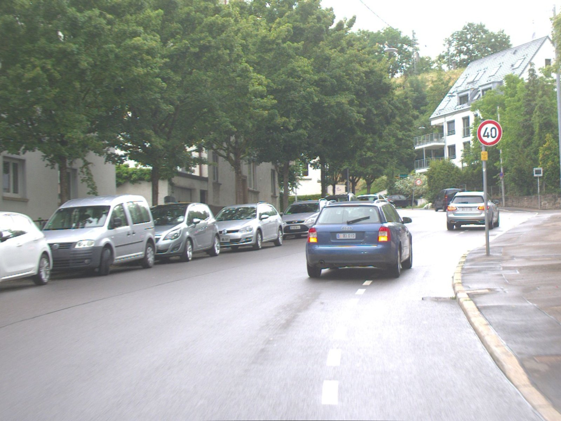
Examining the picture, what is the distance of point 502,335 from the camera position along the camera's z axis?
12666 millimetres

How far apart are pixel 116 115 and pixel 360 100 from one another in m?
24.3

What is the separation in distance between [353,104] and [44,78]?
27.6 metres

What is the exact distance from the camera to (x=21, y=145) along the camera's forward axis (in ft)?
97.1

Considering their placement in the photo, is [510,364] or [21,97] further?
[21,97]

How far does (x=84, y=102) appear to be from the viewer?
30.7 meters

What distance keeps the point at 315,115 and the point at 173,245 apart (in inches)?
849

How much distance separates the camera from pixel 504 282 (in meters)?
19.0

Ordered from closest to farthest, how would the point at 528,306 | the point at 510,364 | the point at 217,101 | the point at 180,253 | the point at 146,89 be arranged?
the point at 510,364, the point at 528,306, the point at 180,253, the point at 146,89, the point at 217,101

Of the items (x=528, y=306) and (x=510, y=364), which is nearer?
(x=510, y=364)

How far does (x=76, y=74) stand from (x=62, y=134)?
7.00 ft

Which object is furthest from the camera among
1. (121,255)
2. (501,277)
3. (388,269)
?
(121,255)

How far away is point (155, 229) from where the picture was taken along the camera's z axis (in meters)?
29.1

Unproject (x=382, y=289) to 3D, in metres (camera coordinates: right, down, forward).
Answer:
(1.65, 1.27, 19.44)

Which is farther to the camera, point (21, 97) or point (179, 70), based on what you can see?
point (179, 70)

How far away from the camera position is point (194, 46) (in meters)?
35.6

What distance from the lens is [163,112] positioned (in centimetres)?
3730

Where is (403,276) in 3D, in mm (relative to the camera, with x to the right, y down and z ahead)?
(2241, 1203, 21849)

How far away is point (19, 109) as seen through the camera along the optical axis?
30378mm

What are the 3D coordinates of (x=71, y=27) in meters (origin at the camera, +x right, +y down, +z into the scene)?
(-5.09, -4.40, 29.25)

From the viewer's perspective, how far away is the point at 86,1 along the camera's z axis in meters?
30.0

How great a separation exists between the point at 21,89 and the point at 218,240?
25.0 ft

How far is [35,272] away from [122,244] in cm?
456
